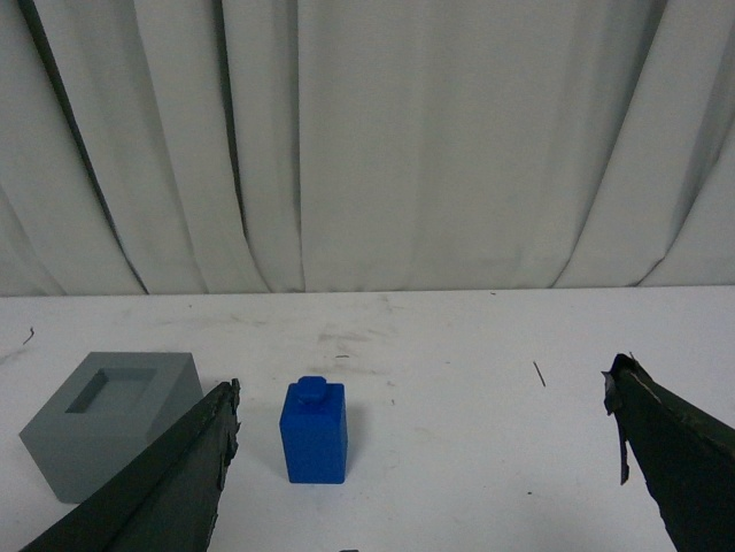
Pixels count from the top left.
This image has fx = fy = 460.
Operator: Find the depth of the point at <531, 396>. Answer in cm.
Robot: 45.3
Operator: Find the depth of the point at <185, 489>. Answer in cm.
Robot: 8.1
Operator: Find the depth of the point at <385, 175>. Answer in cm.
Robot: 50.6
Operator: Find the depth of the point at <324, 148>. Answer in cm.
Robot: 48.2
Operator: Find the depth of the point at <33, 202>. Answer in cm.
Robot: 51.6
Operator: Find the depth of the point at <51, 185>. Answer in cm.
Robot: 50.3
